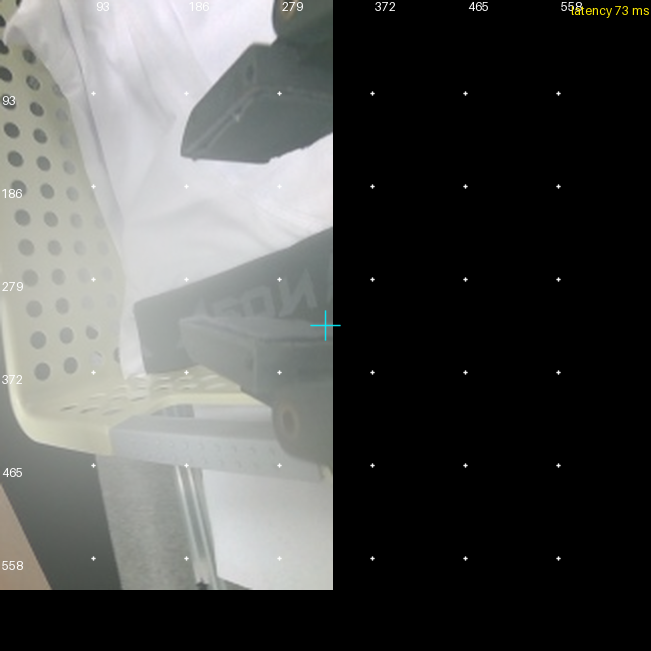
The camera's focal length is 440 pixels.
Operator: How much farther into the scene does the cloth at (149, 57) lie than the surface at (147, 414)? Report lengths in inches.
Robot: 2 inches
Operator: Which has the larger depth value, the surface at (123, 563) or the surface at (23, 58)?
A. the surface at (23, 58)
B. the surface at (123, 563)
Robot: B. the surface at (123, 563)
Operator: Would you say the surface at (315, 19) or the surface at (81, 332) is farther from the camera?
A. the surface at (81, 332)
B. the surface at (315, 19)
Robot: A. the surface at (81, 332)
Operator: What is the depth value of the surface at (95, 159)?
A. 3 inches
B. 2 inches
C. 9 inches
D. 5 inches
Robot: C. 9 inches
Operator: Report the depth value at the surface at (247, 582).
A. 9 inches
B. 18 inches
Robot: A. 9 inches
